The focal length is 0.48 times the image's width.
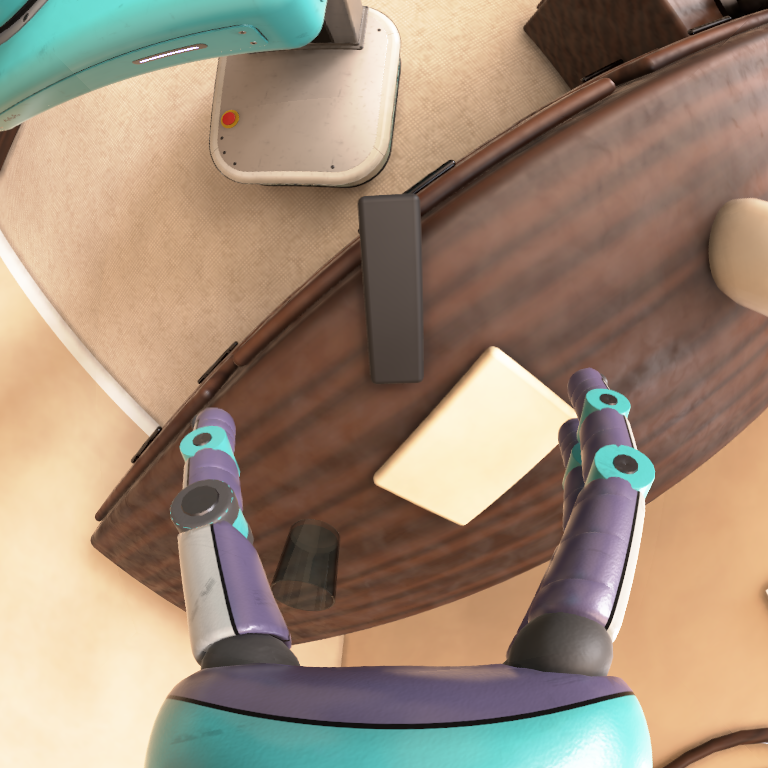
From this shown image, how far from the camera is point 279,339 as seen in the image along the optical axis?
35.4 centimetres

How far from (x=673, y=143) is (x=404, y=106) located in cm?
84.0

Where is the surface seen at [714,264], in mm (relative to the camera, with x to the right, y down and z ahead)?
(349, -126, 261)

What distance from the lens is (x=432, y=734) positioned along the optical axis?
0.96 inches

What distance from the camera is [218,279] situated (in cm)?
107.7

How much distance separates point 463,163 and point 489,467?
0.312m

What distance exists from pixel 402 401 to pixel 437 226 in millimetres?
170

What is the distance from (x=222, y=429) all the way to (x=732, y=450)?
4.917 feet

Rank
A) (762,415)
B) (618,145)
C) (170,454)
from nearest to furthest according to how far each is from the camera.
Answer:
(618,145) < (170,454) < (762,415)

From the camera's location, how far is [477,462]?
0.375 meters

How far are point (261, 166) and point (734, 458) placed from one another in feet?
5.501

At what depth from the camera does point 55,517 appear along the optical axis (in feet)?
2.548

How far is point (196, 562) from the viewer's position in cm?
6.0

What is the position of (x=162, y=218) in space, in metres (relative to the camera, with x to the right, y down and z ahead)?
(-0.730, -0.546, 0.972)

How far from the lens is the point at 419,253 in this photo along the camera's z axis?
0.284 m

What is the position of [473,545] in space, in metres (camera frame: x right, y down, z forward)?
(0.126, 0.228, 0.473)

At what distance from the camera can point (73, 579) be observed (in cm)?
71.8

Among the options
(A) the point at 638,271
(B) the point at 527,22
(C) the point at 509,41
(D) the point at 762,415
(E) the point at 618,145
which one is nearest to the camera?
(E) the point at 618,145

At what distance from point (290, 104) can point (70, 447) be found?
1276 millimetres

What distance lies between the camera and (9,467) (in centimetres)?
70.3

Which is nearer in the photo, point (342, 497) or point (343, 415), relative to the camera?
point (343, 415)

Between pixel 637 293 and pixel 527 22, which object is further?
pixel 527 22
